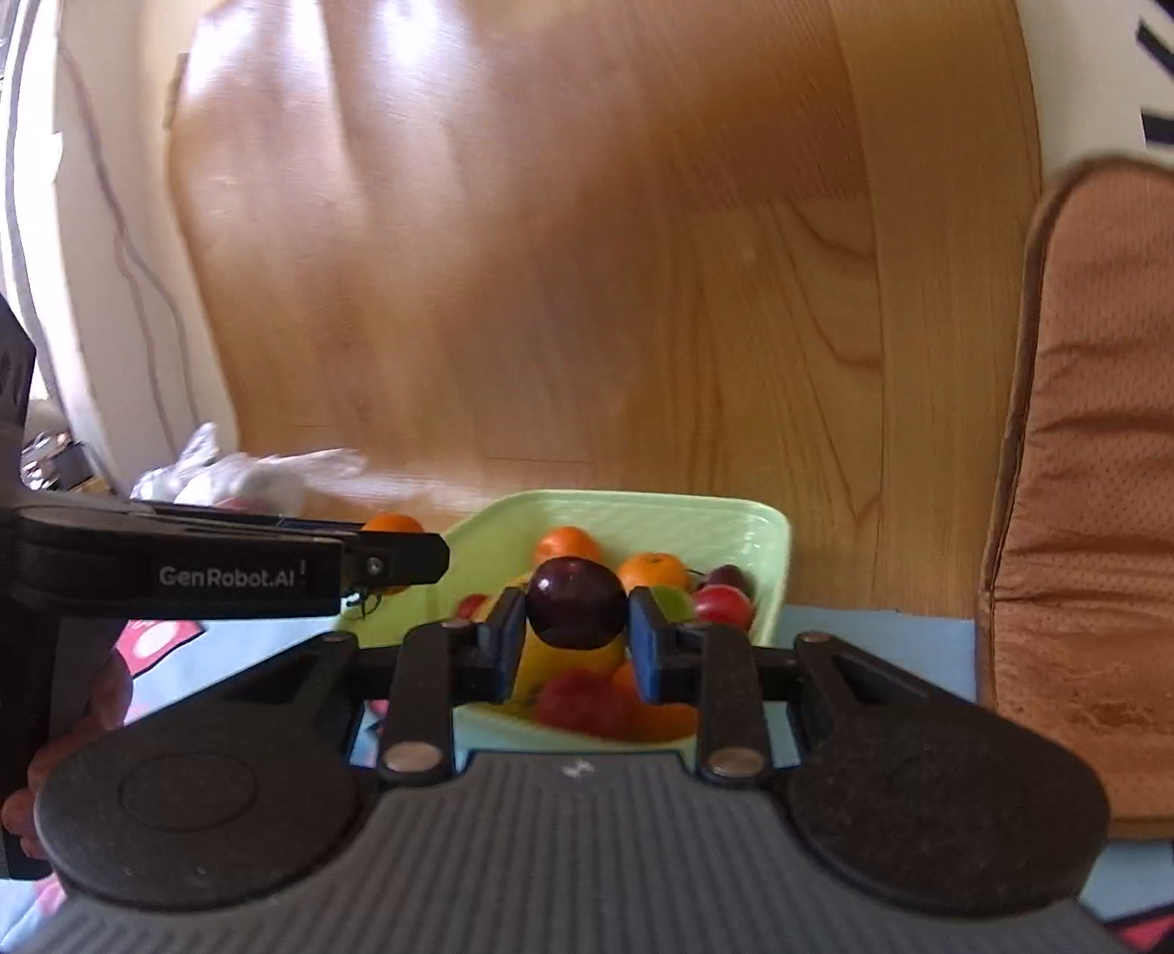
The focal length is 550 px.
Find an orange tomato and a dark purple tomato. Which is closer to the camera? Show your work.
Orange tomato: at (564, 541), depth ≈ 28.0 cm
Dark purple tomato: at (577, 604), depth ≈ 12.8 cm
Depths: 12.8 < 28.0
Answer: dark purple tomato
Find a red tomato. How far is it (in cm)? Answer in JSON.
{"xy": [577, 700], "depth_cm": 15.3}
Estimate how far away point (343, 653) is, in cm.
8.0
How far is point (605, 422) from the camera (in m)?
0.32
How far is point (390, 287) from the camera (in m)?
0.34
